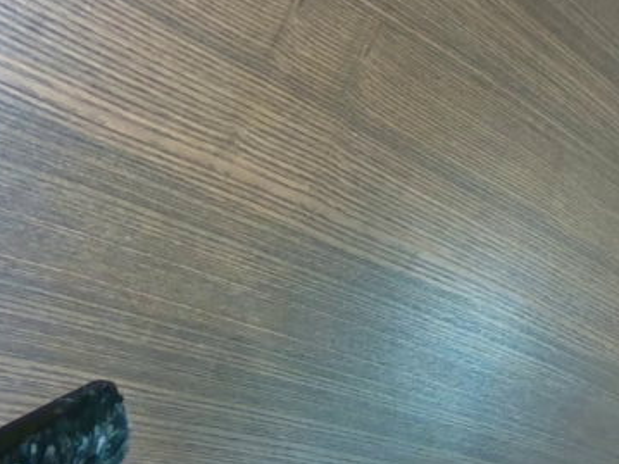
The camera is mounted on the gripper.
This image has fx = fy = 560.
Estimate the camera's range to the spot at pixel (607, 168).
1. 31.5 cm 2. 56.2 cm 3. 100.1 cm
1.

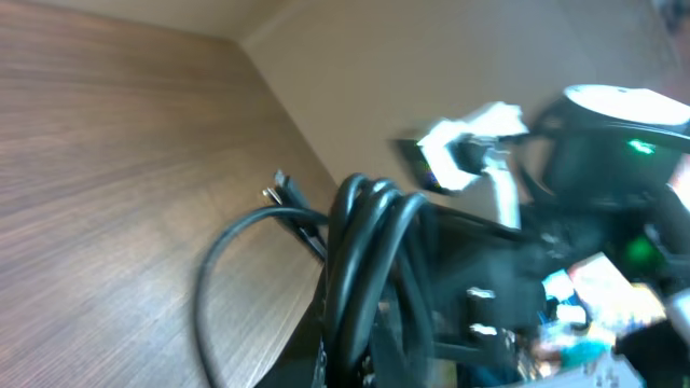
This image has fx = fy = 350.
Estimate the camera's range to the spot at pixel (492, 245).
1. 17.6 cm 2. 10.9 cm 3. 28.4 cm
1.

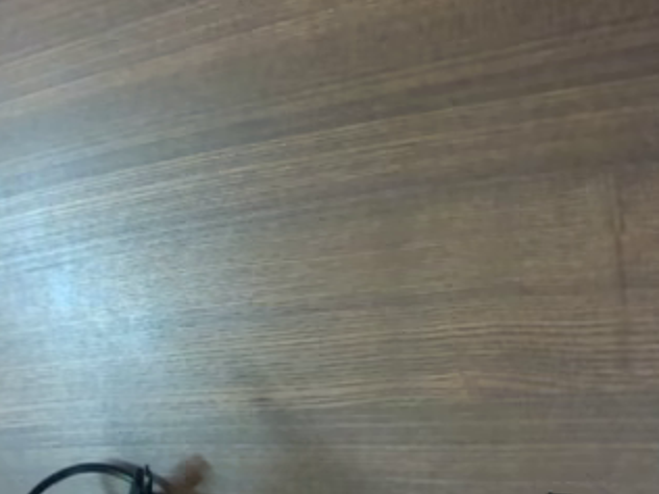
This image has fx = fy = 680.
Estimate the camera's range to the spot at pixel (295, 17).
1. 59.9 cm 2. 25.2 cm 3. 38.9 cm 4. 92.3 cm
3.

